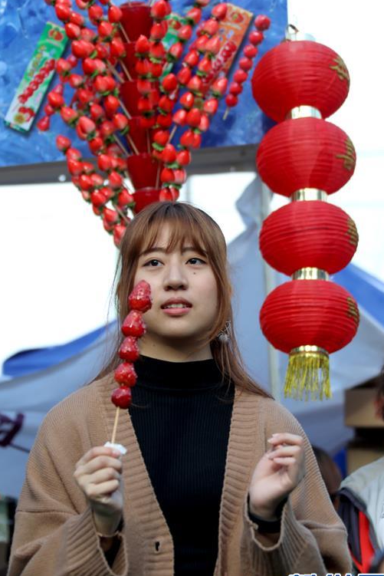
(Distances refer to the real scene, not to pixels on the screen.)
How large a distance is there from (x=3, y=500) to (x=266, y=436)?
568cm

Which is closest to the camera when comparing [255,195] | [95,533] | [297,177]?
[95,533]

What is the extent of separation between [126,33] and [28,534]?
2.38 metres

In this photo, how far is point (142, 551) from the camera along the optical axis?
178cm

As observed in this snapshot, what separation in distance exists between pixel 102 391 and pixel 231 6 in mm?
2376

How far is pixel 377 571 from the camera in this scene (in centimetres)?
109

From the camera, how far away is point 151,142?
368cm

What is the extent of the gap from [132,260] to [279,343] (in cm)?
132

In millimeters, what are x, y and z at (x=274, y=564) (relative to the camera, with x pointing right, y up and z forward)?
(148, -492, 1696)

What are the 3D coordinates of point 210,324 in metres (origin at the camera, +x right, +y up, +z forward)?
(0.04, -0.08, 2.03)

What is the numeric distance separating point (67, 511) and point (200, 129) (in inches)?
81.7

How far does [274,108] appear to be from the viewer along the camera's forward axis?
3.56m

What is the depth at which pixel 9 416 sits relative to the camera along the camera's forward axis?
14.8 ft

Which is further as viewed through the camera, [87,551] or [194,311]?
[194,311]

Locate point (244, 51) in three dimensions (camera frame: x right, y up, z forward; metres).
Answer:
(0.21, 0.95, 3.81)

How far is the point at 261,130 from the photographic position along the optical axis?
3880 mm

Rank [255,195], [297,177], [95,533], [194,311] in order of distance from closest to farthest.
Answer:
[95,533], [194,311], [297,177], [255,195]

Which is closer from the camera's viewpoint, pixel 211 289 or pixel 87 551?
pixel 87 551

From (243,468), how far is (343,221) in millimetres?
1635

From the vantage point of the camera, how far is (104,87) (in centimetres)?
354

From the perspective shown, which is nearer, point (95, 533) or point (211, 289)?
point (95, 533)

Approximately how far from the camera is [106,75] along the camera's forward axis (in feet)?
11.7

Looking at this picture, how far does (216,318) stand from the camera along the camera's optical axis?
205 cm
